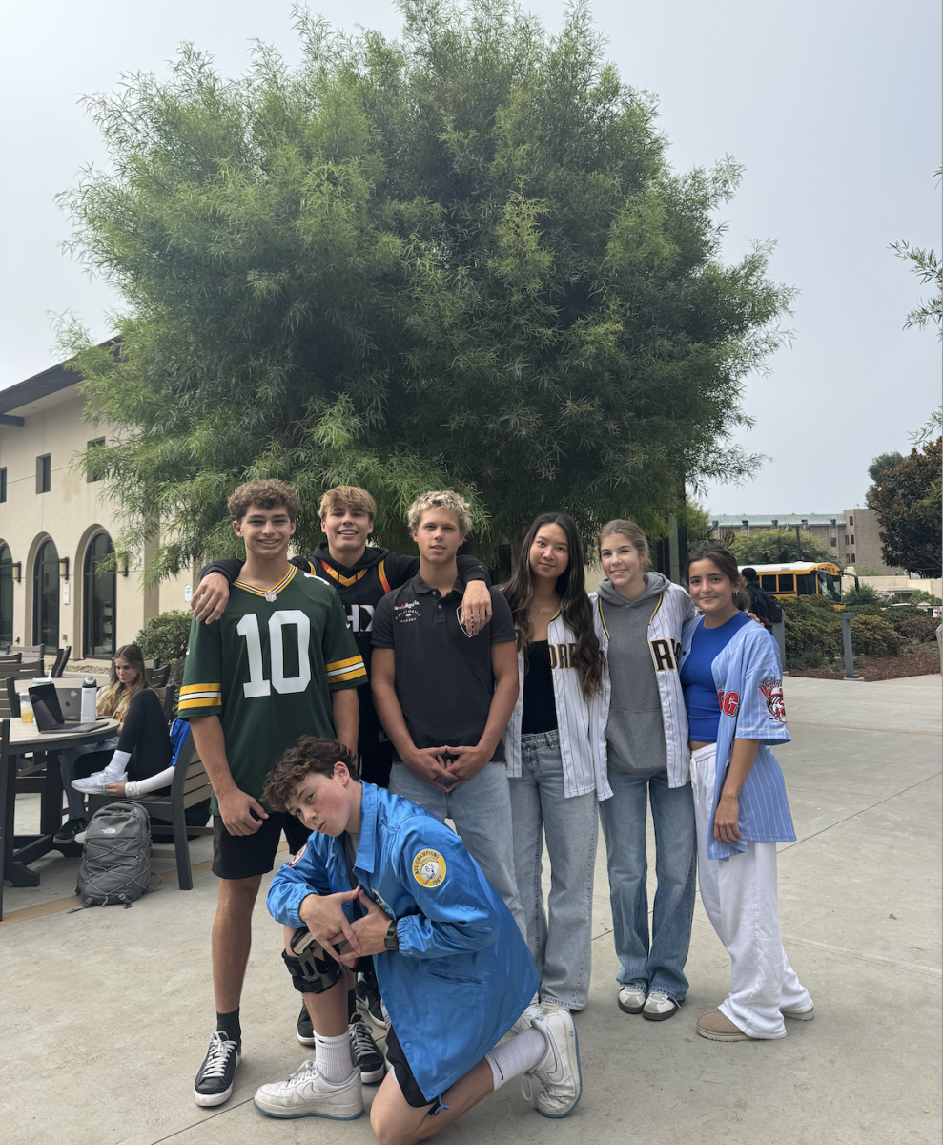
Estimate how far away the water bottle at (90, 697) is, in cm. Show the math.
Edge pixels: (90, 676), (88, 723)
Actual span across the view ≈ 27.7 cm
Span in pixels = √((90 - 88)² + (723 - 676)²) = 47 px
Focal length ≈ 830 px
Depth = focal length · actual span / span in pixels = 830 · 27.7 / 47 = 489.2 cm
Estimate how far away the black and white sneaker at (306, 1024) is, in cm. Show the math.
Edge pixels: (303, 1002), (308, 1046)
Actual span across the view ≈ 15.2 cm
Span in pixels = √((308 - 303)² + (1046 - 1002)²) = 44 px
Depth = focal length · actual span / span in pixels = 830 · 15.2 / 44 = 286.7 cm
